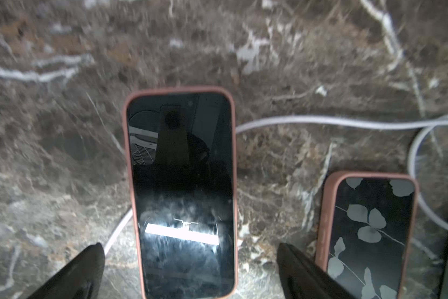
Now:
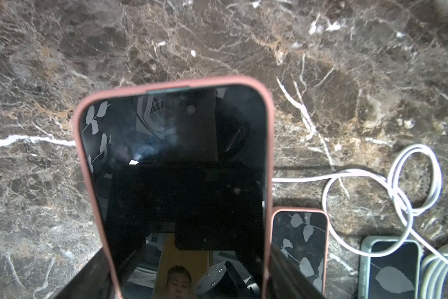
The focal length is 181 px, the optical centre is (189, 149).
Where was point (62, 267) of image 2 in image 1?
[31, 259]
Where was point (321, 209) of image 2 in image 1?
[405, 174]
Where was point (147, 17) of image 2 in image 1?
out of view
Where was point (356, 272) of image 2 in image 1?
[441, 260]
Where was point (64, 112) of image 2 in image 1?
[12, 26]
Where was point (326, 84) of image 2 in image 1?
out of view
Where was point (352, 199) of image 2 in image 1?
[446, 160]
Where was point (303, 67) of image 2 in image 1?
out of view
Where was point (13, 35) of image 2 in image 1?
out of view
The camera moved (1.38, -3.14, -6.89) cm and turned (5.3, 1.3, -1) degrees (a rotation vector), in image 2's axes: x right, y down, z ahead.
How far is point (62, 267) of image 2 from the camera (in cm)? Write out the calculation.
Match in image 1: (31, 259)
Lens distortion: small, but non-square pixels can throw off triangulation
Estimated depth: about 19.5 cm
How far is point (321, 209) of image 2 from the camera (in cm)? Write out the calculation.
Match in image 1: (405, 174)
Lens distortion: small
Corrected for the turn = (405, 174) rotated by (-5.3, -1.3, 1) degrees = (398, 194)
Parallax in x = 398 - 321 = 77 px
Pixels from centre = 398 - 189 = 209 px
Depth = (focal length * move right - pixels from centre * move ahead) / parallax = (181 * 1.38 - 209 * (-6.89)) / 77 = (249.78 - (-1440.01)) / 77 = 1689.79 / 77 = 21.9 cm
